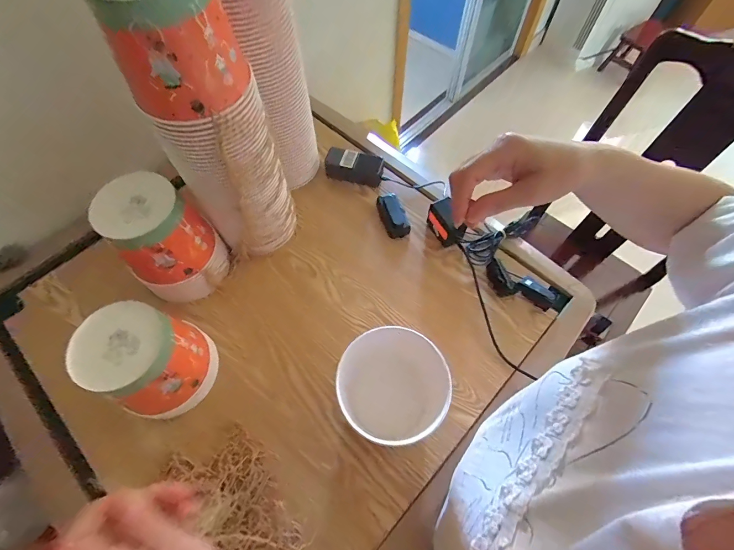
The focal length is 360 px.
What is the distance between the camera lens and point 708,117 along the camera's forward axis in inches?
34.62

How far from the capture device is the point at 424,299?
0.706 metres

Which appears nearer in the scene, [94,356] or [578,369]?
[578,369]

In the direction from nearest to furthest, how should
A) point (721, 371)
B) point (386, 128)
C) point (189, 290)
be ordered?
point (721, 371) → point (189, 290) → point (386, 128)

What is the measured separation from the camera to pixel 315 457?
1.904 feet

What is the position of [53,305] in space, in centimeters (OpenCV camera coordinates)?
(-61.3, 5.9, 70.6)

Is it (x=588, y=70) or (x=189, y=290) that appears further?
(x=588, y=70)

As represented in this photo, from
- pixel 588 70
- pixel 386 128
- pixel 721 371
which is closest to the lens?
pixel 721 371

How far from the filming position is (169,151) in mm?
547

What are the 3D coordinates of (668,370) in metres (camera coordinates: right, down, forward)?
(0.211, 0.067, 0.252)

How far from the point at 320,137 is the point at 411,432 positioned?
0.732 metres

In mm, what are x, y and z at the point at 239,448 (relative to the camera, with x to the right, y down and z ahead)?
(-204, 279, 579)

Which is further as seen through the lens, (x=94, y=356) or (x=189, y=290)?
(x=189, y=290)

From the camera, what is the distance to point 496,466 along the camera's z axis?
343 mm

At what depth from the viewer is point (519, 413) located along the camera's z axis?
357 millimetres

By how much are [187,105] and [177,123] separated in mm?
38

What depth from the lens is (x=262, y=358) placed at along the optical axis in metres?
0.658

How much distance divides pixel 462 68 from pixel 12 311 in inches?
97.88

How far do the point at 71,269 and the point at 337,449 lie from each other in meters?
0.652

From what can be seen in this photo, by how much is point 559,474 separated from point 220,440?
511 millimetres

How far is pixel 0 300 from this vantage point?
719 millimetres

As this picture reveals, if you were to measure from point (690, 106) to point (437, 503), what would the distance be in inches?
41.22

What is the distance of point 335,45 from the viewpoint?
1547mm
